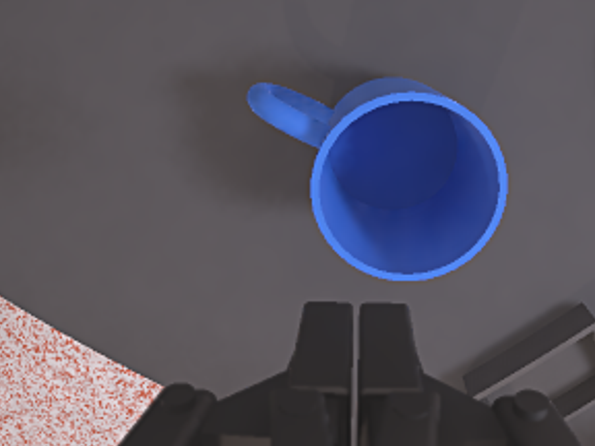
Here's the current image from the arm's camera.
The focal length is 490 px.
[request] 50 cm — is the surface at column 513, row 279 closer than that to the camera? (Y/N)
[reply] Y.
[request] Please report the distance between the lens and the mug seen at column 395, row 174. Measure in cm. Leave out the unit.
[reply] 25.3
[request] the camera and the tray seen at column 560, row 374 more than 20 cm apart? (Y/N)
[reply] Y.
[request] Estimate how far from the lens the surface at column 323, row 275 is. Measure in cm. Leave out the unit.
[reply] 28.2
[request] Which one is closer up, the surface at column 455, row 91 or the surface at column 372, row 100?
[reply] surface at column 372, row 100
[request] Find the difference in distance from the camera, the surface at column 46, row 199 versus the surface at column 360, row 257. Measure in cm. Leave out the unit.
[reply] 9.0
